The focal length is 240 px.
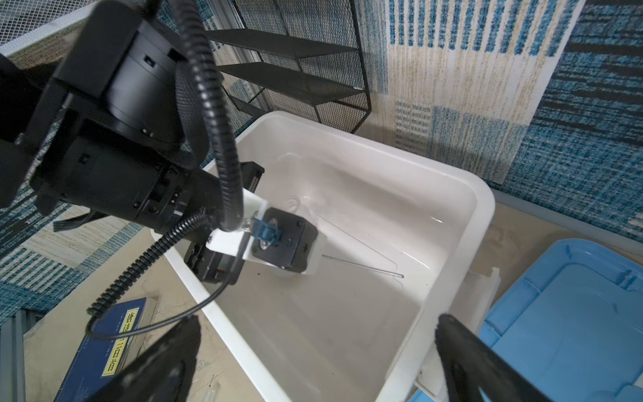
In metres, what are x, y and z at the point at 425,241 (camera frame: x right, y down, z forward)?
(0.139, 0.050, 0.326)

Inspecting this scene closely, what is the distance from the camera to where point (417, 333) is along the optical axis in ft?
0.555

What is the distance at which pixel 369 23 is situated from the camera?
0.373 meters

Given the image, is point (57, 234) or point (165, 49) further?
point (57, 234)

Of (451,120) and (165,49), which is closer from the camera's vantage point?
(165,49)

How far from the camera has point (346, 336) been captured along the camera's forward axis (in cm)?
33.1

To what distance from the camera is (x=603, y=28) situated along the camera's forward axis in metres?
0.228

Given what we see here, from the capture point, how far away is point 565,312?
11.22 inches

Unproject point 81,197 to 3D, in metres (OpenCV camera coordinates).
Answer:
(-0.153, -0.002, 0.153)

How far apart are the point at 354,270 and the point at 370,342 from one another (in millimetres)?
93

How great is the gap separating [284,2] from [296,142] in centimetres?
27.9

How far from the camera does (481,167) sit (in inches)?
16.26

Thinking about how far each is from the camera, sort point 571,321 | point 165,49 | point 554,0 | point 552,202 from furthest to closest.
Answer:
1. point 552,202
2. point 571,321
3. point 554,0
4. point 165,49

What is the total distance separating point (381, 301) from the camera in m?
0.343

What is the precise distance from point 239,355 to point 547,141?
1.410 feet

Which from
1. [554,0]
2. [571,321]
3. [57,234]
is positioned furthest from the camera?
[57,234]

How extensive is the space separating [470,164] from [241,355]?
43.2 centimetres

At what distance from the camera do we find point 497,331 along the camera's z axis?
0.291 metres

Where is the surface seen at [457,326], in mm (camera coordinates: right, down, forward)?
(47, 41, 86)

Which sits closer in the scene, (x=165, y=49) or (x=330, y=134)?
(x=165, y=49)

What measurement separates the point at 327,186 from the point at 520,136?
285 mm

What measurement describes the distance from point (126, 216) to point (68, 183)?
3.6 cm

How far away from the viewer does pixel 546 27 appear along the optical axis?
25.1cm
